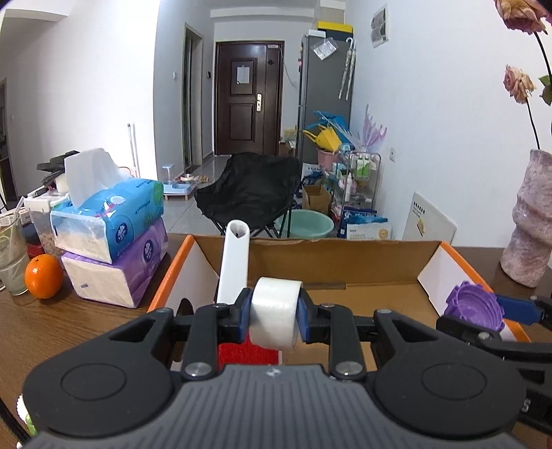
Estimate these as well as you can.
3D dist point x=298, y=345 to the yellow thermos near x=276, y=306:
not in the image
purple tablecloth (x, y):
can't see any purple tablecloth
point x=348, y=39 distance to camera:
217.1 centimeters
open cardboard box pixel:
x=345, y=257
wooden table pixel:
x=69, y=325
